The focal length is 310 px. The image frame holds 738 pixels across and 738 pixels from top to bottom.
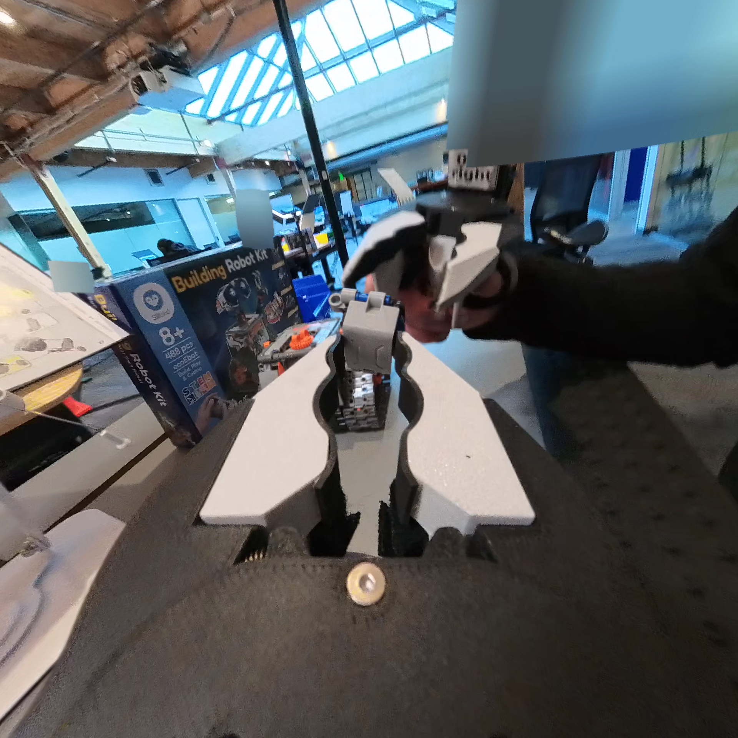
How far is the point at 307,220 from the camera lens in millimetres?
3401

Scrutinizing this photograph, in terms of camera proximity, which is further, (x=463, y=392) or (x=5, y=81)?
(x=5, y=81)

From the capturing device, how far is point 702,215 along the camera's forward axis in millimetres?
3067

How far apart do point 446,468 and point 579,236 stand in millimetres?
722

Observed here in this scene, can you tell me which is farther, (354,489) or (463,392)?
(354,489)

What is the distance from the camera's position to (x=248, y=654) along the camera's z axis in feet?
0.138

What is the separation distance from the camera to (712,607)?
0.155 meters

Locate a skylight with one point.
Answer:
[319, 60]

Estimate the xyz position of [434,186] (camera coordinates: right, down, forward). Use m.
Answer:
(0.625, -1.741, 2.955)

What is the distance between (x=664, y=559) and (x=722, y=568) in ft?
0.079

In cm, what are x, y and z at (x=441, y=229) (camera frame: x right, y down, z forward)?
(5.5, -10.7, 23.7)

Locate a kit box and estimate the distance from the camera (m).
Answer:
[200,339], 0.403 m

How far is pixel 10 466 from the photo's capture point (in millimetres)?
1069

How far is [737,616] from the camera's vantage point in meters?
0.150

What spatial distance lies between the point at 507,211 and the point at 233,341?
387 millimetres

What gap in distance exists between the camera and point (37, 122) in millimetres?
4442

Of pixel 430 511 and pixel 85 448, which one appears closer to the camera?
pixel 430 511

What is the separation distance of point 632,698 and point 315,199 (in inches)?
153.42

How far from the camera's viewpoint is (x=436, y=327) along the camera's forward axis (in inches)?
10.64

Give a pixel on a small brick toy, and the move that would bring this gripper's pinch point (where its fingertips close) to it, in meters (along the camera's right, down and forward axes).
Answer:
(365, 359), offset (-0.002, 0.011, -0.002)
